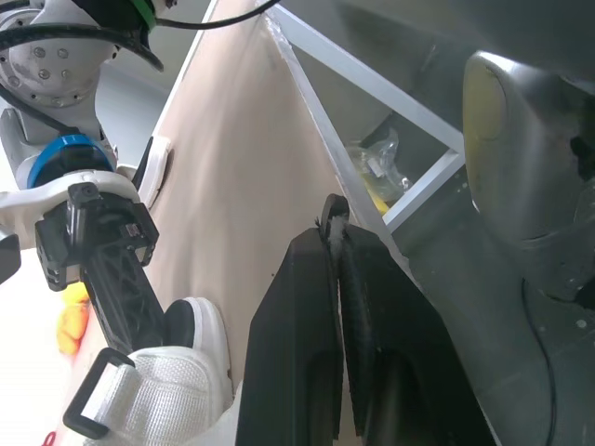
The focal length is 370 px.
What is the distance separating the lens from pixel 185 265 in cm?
29.3

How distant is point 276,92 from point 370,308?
0.664 feet

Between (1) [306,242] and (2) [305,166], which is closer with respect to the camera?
(1) [306,242]

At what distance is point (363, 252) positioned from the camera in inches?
3.12

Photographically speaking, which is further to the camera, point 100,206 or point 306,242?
point 100,206

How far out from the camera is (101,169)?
0.788 ft

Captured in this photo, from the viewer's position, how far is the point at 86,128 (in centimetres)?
24.6

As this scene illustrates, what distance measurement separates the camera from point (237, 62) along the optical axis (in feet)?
1.142

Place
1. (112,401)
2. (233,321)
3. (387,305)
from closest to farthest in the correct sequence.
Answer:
(387,305) < (112,401) < (233,321)

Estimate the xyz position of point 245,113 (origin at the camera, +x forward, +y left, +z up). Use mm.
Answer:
(281, 42, 85)

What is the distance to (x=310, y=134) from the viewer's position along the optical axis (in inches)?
7.03

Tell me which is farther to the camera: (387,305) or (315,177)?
(315,177)

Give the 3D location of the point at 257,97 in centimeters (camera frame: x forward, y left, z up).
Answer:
(26.9, 3.1, 9.3)

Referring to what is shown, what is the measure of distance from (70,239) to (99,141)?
0.084 metres

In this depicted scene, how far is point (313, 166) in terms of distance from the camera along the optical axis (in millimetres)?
165

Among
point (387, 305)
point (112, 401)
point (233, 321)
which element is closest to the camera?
point (387, 305)

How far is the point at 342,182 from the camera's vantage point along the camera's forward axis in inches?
5.67

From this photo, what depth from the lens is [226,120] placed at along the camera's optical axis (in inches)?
12.62

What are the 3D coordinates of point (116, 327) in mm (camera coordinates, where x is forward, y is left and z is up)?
(191, 96, -54)

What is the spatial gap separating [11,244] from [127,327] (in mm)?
79

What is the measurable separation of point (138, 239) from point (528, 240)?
32.3 centimetres

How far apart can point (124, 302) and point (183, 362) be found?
0.058 metres

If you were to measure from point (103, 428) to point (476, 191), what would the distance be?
13.49 inches
